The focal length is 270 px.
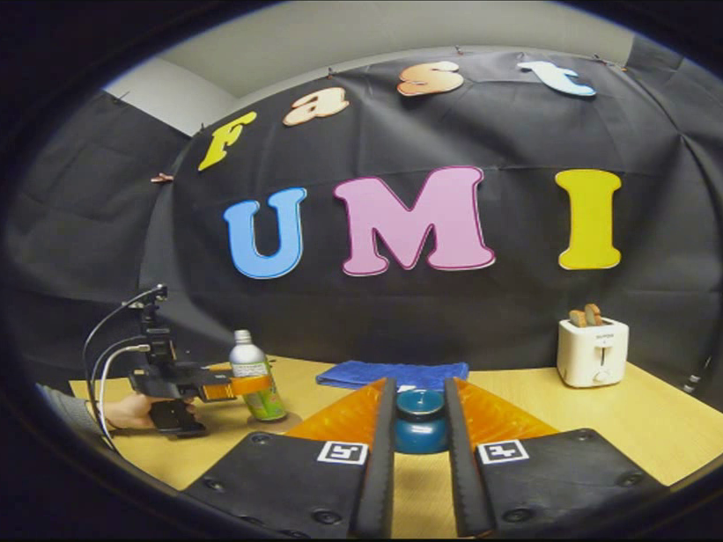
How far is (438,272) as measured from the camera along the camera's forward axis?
59.4cm

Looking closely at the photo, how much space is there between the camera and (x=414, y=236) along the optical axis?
0.61m

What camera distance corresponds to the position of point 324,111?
68.3 centimetres

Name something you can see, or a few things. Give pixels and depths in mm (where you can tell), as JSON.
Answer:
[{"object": "royal-blue cloth", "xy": [402, 374]}, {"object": "cream-white toaster", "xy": [593, 352], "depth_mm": 298}, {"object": "teacup lid", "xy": [420, 405], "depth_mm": 112}]

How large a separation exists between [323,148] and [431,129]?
31.2 cm

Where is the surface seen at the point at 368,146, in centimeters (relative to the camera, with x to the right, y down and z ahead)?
(0.0, -37.2, 62.8)

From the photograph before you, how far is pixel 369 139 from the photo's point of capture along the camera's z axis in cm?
62.4

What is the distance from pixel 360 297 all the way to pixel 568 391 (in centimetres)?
55.4

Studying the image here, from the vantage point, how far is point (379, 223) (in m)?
0.64

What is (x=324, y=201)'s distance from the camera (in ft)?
2.31

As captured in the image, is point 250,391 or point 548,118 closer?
point 250,391

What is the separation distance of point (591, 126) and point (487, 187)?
38.1 centimetres

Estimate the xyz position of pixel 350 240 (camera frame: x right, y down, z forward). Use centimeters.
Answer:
(-3.1, -8.8, 68.5)

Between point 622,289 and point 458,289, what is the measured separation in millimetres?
417

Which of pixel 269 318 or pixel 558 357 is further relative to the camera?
pixel 269 318

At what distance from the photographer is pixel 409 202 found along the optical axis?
60.1 cm

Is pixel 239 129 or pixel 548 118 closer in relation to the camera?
pixel 548 118

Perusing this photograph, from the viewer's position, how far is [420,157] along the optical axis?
22.52 inches
